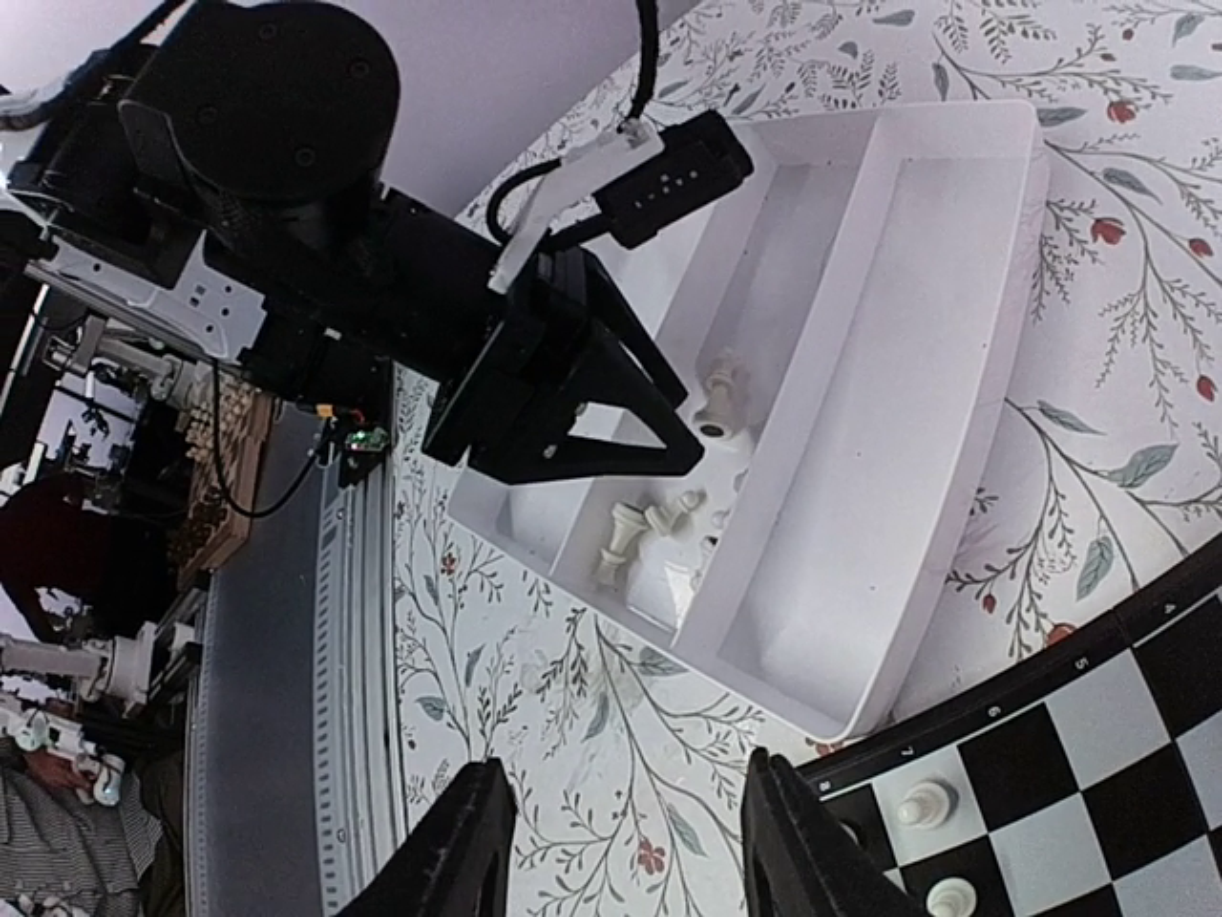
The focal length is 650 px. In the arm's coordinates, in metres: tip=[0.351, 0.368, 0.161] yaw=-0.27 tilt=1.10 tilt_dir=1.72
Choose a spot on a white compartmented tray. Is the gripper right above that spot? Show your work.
White compartmented tray: at (860, 276)
Where the gripper would land: (882, 766)
Offset right in the picture ≈ 0.029 m, ignoring height (the point only appears left of the landing spot because of the viewpoint)
Offset up in the picture ≈ 0.203 m
Picture right, in the arm's axes = (cos(yaw), sin(yaw)) = (cos(-0.27), sin(-0.27)) = (0.964, -0.267)
Picture up, in the arm's axes = (-sin(yaw), cos(yaw)) = (0.267, 0.964)
Move = offset right · picture right + offset up · picture up = 0.029 · (0.964, -0.267) + 0.203 · (0.267, 0.964) = (0.082, 0.188) m
Goal = tip + move = (0.351, 0.368) + (0.082, 0.188) = (0.433, 0.556) m
Distance to move = √(0.082² + 0.188²) = 0.205 m
Lined up (within 0.02 m)? 0.205 ≥ 0.02, so no
